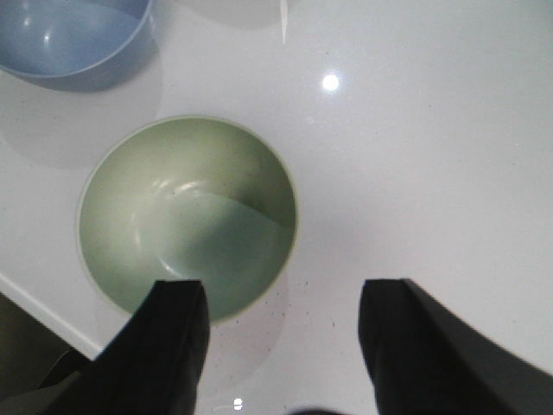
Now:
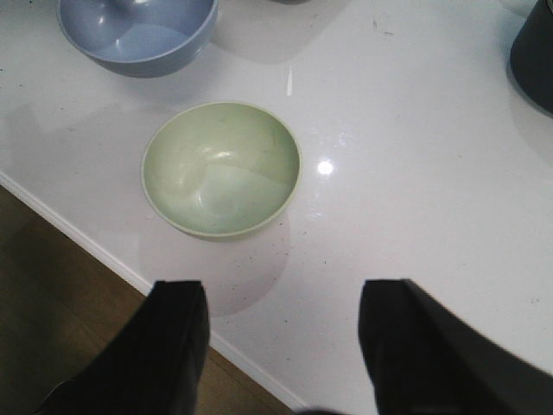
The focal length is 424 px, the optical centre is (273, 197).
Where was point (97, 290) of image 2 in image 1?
hidden
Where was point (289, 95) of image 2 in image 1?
[280, 77]
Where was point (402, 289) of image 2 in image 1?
on the gripper
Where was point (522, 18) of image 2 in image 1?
out of view
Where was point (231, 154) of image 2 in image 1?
[204, 181]
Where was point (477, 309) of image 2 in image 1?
hidden
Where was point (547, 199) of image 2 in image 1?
out of view
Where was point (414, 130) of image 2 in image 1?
[450, 125]
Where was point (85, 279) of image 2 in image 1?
hidden
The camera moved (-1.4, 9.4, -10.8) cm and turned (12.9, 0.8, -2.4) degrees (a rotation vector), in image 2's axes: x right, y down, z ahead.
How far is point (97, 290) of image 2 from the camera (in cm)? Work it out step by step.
In image 1: hidden, so can't triangulate
Depth by eye ≈ 112.0 cm
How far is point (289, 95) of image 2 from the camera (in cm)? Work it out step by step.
In image 1: (280, 77)
Lens distortion: small
With the camera's turn undone = (280, 77) rotated by (-12.9, -0.8, 2.4) degrees = (277, 176)
Parallax in y = 176 − 95 = 81 px
Pixels from centre = 176 − 197 = -21 px
Depth = (focal length × move down − pixels from centre × move ahead) / parallax = (424 × 9.4 − (-21) × (-10.8)) / 81 = (3985.6 − 226.8) / 81 = 3758.8 / 81 = 46.4 cm
